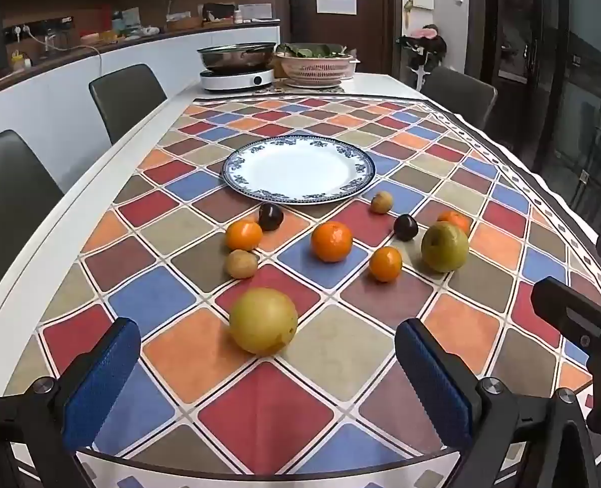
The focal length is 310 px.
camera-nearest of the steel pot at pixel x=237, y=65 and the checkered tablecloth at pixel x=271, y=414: The checkered tablecloth.
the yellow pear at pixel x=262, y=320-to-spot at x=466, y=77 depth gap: 59.4 cm.
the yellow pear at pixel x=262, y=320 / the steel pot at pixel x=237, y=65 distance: 87.6 cm.
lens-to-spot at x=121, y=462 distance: 14.1 cm.
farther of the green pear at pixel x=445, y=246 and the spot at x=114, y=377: The green pear at pixel x=445, y=246.
